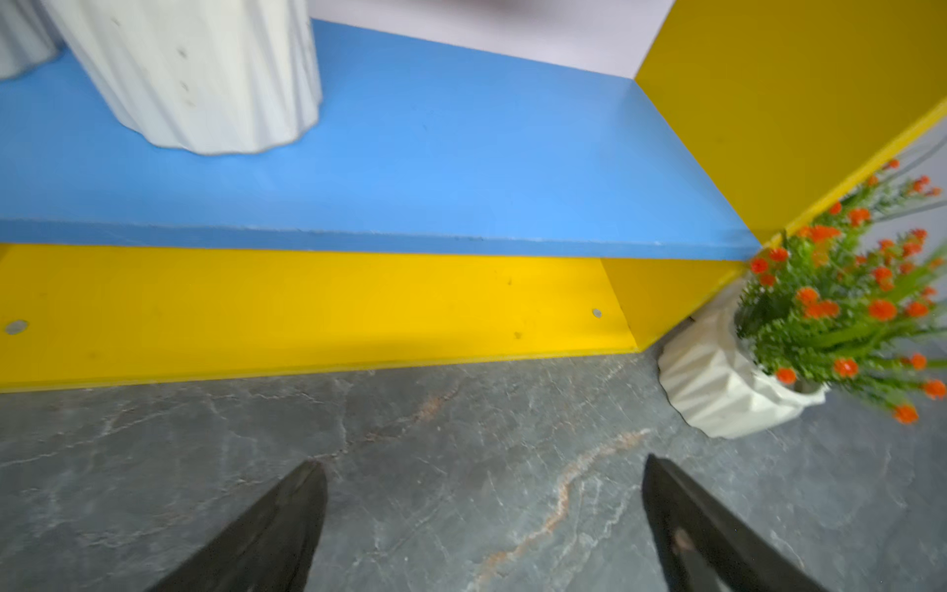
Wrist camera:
The white pot at x=728, y=399 is positioned to the gripper's right.
Counting only the direction the gripper points, the white pot at x=728, y=399 is ahead of the jaw tips by 13.1 centimetres.
